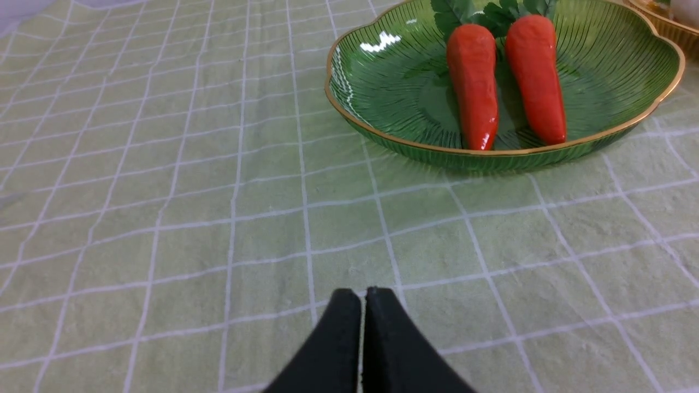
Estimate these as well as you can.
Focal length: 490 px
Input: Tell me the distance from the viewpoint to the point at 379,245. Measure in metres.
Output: Its depth is about 0.294 metres.
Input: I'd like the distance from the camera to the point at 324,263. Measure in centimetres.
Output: I'd estimate 28.9 centimetres.
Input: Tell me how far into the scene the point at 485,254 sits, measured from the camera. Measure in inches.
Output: Around 11.0 inches.
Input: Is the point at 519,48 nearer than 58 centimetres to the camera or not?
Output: yes
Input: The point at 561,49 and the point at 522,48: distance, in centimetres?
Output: approx 6.4 centimetres
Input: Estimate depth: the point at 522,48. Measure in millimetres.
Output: About 378 millimetres.
